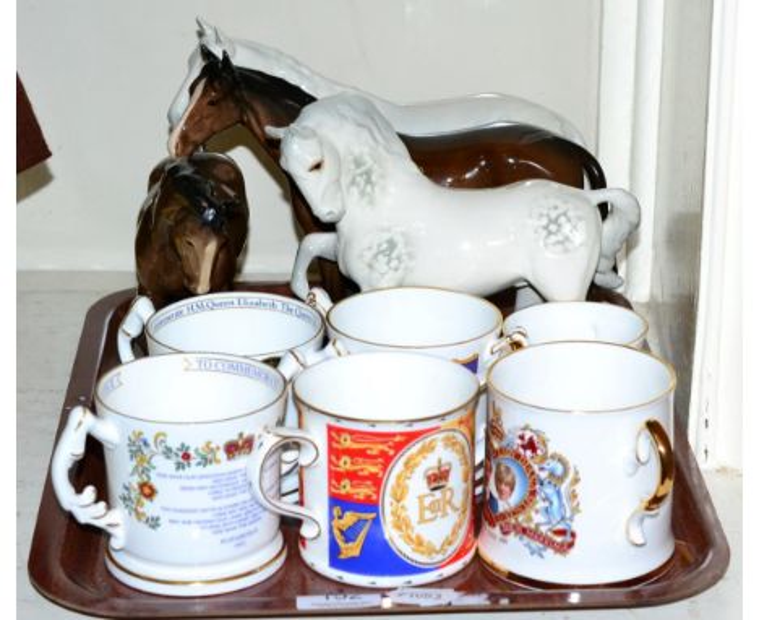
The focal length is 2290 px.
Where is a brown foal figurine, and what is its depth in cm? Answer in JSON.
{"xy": [190, 228], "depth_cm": 110.7}
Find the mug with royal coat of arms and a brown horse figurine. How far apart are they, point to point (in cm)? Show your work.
Mug with royal coat of arms: pixel (579, 465), depth ≈ 94.1 cm
Brown horse figurine: pixel (428, 151), depth ≈ 114.4 cm
Offset in the image plane ≈ 15.4 cm
Depth offset = 114.4 - 94.1 = 20.3 cm
Distance = sqrt(offset in the image plane^2 + depth offset^2) = sqrt(15.4^2 + 20.3^2) = 25.5 cm
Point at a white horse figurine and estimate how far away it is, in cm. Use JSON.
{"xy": [393, 112], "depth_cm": 117.6}
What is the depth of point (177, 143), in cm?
116.3
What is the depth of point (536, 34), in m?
1.25
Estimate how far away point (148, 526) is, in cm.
95.4
